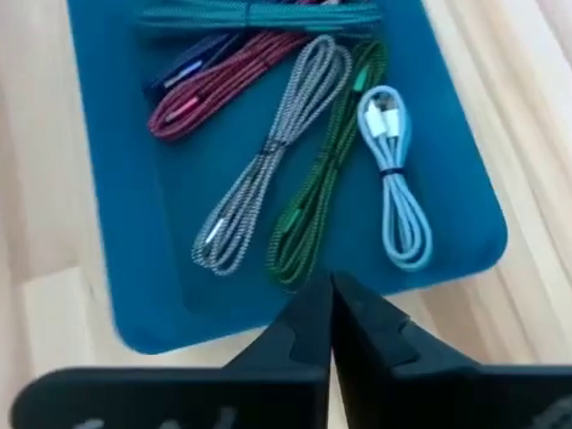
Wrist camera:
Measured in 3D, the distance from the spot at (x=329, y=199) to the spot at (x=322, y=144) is 3.9cm.
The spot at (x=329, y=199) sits 25.4cm from the camera.
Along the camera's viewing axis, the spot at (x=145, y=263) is 23.3cm out.
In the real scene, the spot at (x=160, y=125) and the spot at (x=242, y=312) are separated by 13.4cm, point to point.
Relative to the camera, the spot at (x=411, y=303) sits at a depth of 24.3cm.
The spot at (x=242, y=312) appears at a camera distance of 25.0cm.
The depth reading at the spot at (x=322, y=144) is 26.2cm.
